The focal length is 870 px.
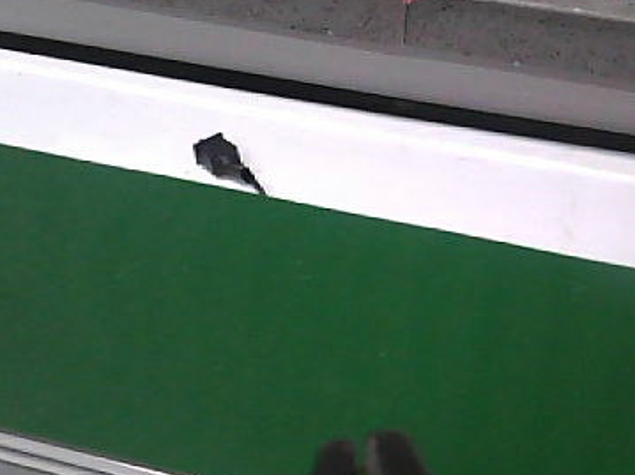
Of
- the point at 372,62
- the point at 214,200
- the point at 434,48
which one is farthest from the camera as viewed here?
the point at 372,62

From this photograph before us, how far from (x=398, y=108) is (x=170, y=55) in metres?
0.16

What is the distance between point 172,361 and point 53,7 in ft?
1.15

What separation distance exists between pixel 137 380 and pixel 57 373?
0.03m

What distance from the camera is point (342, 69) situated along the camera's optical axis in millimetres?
565

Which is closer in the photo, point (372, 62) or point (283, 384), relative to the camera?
point (283, 384)

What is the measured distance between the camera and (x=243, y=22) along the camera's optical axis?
548 mm

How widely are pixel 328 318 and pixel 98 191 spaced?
133 mm

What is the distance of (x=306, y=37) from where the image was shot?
0.55 metres

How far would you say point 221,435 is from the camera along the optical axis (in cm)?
31.5

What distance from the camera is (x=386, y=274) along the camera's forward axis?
0.37 meters

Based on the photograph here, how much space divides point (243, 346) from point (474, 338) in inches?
3.63

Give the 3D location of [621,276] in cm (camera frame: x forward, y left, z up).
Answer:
(36.5, -12.9, -1.6)

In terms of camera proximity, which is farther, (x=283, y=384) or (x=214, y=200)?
(x=214, y=200)

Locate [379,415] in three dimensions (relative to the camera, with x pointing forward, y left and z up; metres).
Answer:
(0.319, -0.023, -0.066)

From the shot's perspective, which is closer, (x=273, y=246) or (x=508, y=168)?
(x=273, y=246)

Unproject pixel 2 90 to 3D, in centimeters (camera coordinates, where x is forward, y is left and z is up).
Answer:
(59.6, 20.9, 9.7)

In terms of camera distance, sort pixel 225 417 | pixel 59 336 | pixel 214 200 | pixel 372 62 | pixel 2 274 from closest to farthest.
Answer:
pixel 225 417
pixel 59 336
pixel 2 274
pixel 214 200
pixel 372 62

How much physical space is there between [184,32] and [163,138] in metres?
0.08

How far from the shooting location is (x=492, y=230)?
0.49m

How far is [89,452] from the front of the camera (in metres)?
0.31

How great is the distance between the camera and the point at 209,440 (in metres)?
0.31

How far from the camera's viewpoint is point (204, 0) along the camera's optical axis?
545mm
